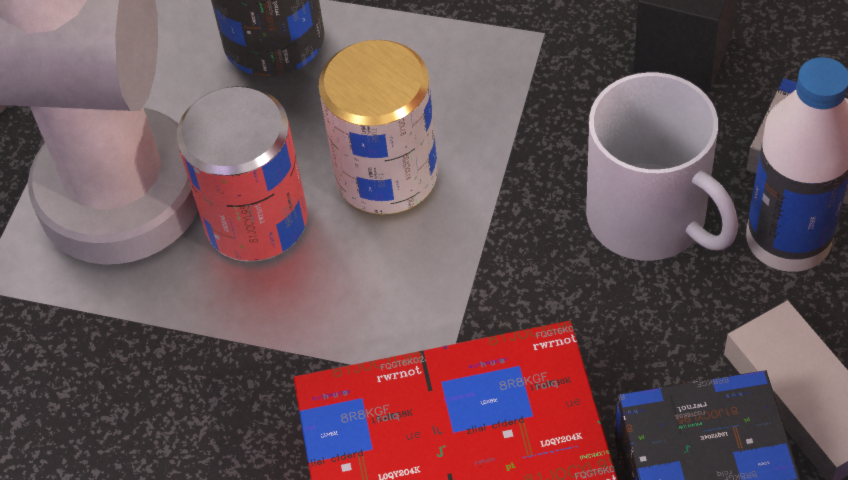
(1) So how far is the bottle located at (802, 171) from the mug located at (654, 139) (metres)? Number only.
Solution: 0.146
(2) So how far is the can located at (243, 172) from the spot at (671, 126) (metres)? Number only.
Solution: 0.297
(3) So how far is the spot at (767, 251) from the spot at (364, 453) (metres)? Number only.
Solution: 0.315
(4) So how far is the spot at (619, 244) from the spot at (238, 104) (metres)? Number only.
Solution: 0.276
